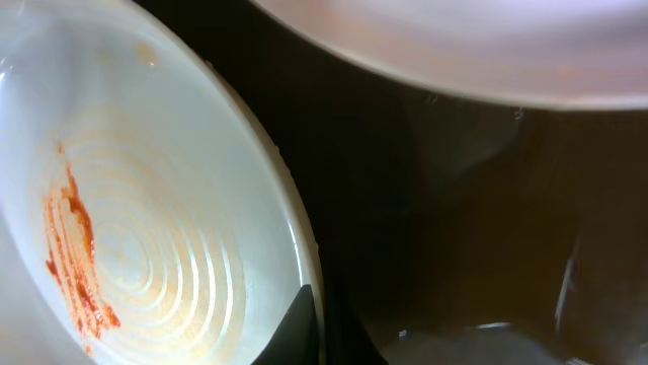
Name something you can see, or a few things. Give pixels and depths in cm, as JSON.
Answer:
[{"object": "smeared plate", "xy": [152, 233], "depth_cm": 12.8}, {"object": "tray floor", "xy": [457, 203], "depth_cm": 8.3}]

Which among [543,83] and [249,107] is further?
[249,107]

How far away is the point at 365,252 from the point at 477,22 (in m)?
0.07

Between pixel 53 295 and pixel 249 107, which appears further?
pixel 53 295

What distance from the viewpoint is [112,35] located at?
111 mm

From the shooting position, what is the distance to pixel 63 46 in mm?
121

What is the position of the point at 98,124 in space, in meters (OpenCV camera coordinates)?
(-0.086, -0.022, 0.125)

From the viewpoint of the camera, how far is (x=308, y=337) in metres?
0.07

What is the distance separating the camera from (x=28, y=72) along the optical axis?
13.2cm

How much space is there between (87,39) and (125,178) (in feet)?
0.17

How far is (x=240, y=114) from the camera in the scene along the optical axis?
3.98 inches

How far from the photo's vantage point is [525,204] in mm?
77

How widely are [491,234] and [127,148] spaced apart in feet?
0.41

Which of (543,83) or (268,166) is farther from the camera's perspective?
(268,166)

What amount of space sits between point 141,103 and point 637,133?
0.452 ft

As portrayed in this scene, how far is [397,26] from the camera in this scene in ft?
0.26

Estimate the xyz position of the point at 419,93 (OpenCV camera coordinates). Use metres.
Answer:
(0.024, -0.022, 0.081)

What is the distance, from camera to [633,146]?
6.7 centimetres
